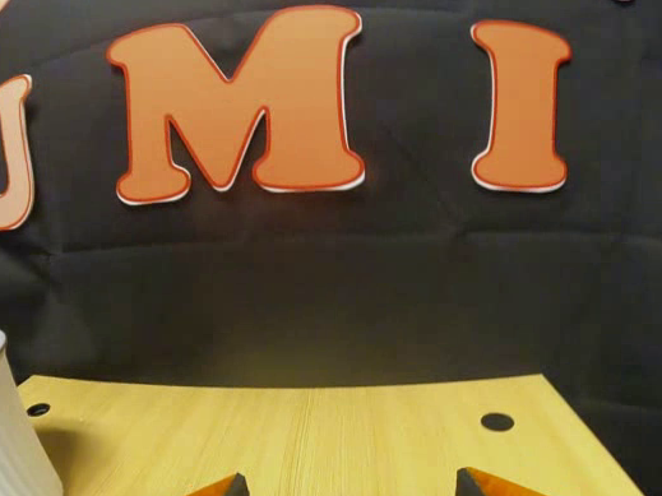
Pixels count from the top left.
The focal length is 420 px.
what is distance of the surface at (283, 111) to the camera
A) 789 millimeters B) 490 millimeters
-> B
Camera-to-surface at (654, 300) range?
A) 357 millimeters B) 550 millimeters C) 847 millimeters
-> B
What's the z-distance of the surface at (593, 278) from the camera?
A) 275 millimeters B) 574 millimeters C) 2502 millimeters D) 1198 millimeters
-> B
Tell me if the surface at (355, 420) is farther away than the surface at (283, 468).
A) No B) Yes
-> B
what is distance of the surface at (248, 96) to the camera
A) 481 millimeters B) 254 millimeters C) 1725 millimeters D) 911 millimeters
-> A
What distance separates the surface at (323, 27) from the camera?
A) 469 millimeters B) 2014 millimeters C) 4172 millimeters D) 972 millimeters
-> A
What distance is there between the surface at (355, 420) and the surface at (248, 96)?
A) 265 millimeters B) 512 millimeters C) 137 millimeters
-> B
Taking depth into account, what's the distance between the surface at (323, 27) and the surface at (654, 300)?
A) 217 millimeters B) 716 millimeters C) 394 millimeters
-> B
